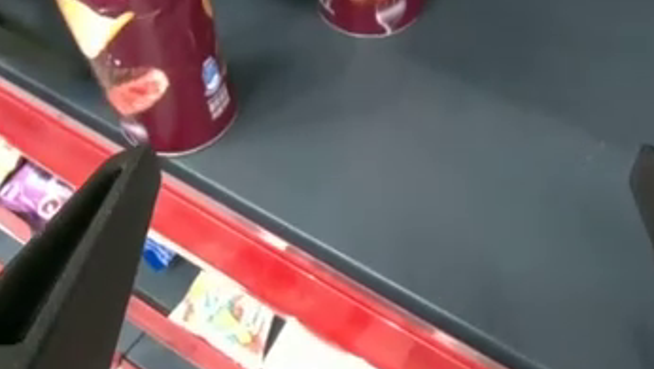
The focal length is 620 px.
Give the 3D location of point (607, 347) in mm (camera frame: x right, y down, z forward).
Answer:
(118, 69, 258)

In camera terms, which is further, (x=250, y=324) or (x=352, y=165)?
(x=250, y=324)

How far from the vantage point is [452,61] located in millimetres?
365

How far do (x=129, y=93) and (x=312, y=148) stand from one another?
0.096 m

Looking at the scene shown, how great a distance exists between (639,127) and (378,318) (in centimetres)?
17.6

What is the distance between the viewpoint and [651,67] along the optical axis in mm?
352

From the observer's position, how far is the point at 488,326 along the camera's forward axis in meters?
0.267

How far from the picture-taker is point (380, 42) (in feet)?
1.239

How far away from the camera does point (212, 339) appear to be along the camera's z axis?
0.708 metres

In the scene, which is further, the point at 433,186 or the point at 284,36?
the point at 284,36

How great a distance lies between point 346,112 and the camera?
34.7 cm

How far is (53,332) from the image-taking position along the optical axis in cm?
7.8

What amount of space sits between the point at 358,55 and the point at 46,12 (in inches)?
8.47

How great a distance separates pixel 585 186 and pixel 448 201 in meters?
0.069

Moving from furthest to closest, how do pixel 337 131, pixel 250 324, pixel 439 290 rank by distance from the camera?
pixel 250 324, pixel 337 131, pixel 439 290

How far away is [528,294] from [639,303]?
4.8 cm

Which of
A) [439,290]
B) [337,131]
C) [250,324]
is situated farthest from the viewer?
[250,324]

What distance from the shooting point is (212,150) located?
337 mm

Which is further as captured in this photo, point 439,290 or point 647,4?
point 647,4

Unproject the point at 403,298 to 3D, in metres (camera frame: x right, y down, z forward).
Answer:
(0.034, 0.051, 0.279)

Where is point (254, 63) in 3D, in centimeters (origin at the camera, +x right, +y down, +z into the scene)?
(-4.4, -7.3, 37.7)

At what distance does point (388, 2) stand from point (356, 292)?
17.3 centimetres

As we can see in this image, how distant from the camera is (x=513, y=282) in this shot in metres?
0.278
